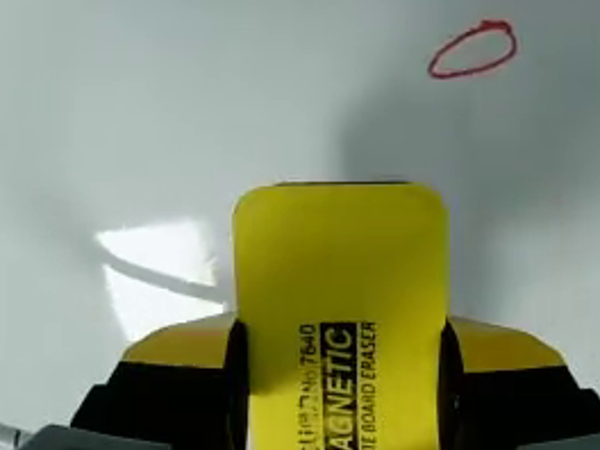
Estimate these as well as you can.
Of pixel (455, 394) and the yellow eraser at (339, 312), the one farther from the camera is the yellow eraser at (339, 312).
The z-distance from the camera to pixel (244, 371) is 0.100 m.
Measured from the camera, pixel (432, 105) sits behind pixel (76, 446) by 0.108 m.
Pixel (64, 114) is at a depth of 0.183 m.
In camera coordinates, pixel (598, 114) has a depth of 0.163 m.
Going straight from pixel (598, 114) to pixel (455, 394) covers 0.144 m.
